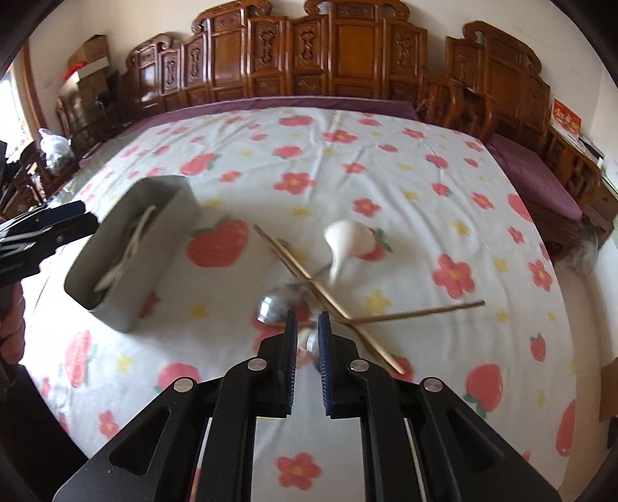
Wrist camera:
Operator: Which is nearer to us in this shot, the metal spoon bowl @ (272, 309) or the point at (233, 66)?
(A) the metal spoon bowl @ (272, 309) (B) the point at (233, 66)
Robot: (A)
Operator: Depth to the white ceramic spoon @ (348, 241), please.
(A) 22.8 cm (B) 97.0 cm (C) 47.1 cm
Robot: (A)
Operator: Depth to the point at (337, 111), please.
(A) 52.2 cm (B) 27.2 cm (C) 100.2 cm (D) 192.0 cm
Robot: (A)
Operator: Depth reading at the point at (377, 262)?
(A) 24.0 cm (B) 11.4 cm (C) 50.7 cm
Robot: (A)
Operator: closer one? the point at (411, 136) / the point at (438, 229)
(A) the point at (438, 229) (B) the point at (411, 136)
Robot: (A)
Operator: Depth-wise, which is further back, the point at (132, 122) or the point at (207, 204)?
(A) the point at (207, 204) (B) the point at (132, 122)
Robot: (B)
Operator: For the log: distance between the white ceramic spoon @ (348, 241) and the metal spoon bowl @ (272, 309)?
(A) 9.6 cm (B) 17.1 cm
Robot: (A)
